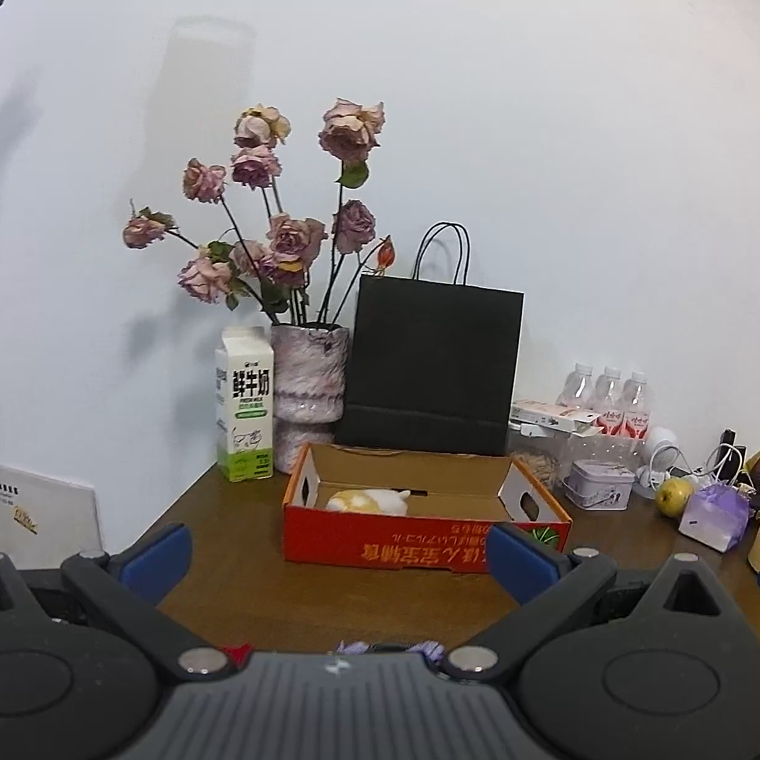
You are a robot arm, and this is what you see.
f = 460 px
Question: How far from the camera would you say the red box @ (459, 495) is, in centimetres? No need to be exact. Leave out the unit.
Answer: 70

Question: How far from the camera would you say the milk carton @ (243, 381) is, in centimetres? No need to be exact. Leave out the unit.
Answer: 67

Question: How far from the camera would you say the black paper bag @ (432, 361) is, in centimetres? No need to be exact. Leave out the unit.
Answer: 68

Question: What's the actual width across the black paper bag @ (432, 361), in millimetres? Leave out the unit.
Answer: 254

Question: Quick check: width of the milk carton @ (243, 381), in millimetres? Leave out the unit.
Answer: 84

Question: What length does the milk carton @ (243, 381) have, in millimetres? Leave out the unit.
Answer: 235

